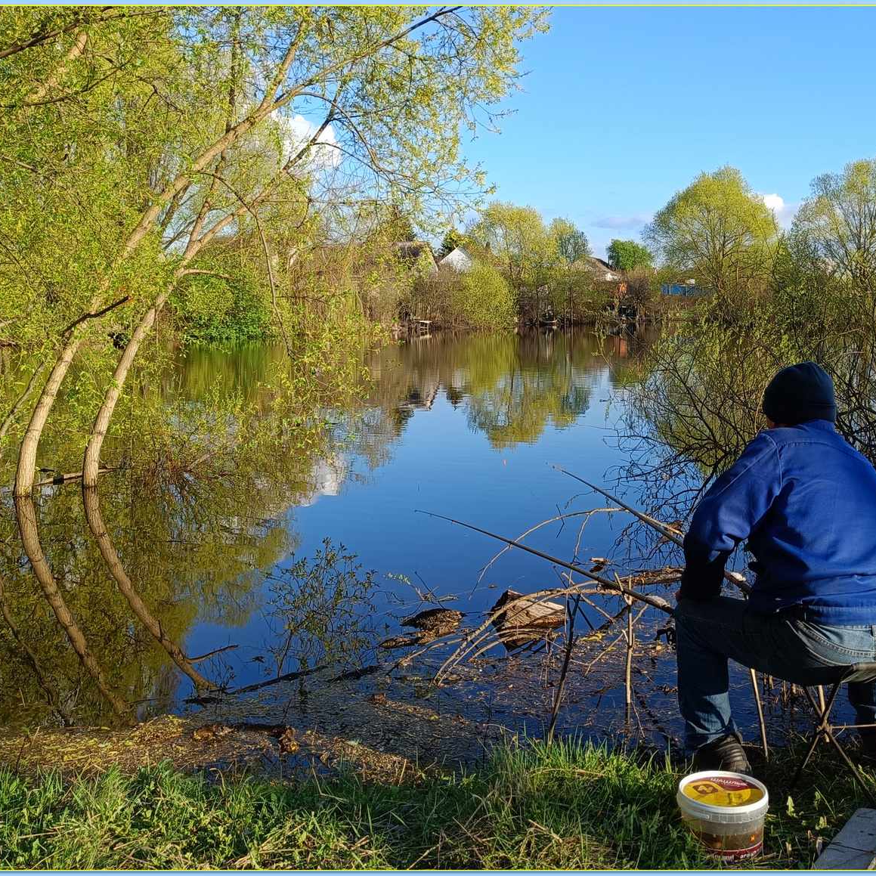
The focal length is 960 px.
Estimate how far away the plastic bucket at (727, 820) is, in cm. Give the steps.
Endpoints: (676, 801), (768, 801)
True size: about 29.0 cm
Apparent size = 768 - 676 = 92 px
Depth = focal length * true size / apparent size = 960 * 29.0 / 92 = 302.6 cm
